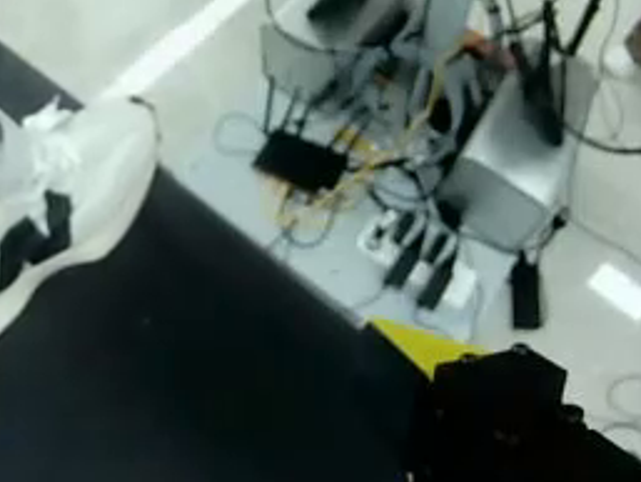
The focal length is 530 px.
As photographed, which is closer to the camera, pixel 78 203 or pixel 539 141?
pixel 78 203

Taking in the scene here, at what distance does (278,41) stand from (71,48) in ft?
2.72

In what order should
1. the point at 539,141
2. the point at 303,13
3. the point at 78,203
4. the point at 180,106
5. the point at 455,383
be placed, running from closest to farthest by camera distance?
the point at 455,383 → the point at 78,203 → the point at 539,141 → the point at 303,13 → the point at 180,106

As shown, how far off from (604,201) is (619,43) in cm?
70.3

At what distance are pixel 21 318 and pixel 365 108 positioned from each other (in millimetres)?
1002

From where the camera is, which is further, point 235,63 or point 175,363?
point 235,63

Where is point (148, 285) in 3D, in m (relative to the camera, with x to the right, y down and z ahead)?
(-0.143, 0.041, 0.429)

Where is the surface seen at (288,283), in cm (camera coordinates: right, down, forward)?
(-2.6, 3.5, 44.2)

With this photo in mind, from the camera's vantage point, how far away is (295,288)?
44.0 centimetres

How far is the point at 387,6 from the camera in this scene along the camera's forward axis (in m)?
1.17

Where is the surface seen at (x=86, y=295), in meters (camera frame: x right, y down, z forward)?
(-0.196, 0.053, 0.419)

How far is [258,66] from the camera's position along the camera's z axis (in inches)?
59.11

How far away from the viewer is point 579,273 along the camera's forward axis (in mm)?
1294

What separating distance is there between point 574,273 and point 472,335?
397 millimetres

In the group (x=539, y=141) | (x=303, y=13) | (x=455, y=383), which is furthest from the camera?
(x=303, y=13)

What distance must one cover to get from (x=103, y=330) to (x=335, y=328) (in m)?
0.19

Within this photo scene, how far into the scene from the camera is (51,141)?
38.6 centimetres

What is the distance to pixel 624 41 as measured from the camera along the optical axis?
65.16 inches

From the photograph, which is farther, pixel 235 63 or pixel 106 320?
pixel 235 63

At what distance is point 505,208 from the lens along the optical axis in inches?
41.80

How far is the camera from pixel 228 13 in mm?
1594

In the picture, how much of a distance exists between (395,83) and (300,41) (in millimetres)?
298

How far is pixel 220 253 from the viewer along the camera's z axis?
44.7cm
